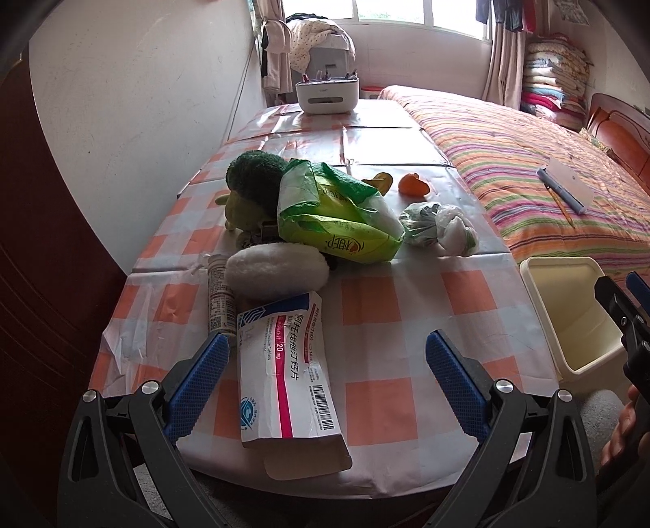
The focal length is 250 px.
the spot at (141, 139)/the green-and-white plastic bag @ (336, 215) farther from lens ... the spot at (141, 139)
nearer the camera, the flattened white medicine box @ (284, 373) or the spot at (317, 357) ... the flattened white medicine box @ (284, 373)
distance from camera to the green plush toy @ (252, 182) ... 26.1 cm
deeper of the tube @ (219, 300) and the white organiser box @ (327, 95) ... the white organiser box
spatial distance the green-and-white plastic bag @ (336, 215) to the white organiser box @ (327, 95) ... 65.2 cm
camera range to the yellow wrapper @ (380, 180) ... 30.7 cm
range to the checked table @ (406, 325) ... 22.7 cm
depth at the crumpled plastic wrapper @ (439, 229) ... 23.9 cm
